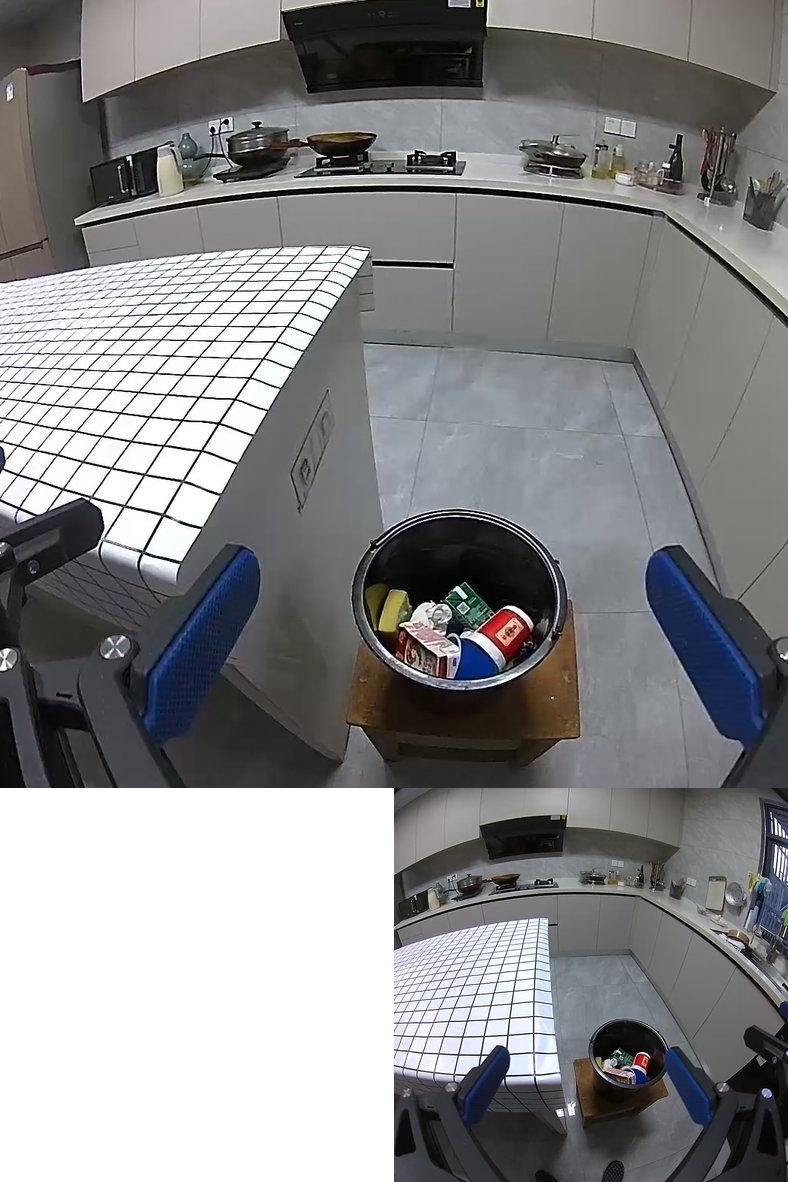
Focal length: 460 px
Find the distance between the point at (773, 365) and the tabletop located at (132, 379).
~128.9 centimeters
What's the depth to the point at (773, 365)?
~84.4 centimeters
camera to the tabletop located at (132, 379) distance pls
~50.1 centimeters
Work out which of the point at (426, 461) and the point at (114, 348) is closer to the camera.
The point at (114, 348)
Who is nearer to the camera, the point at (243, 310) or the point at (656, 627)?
The point at (243, 310)
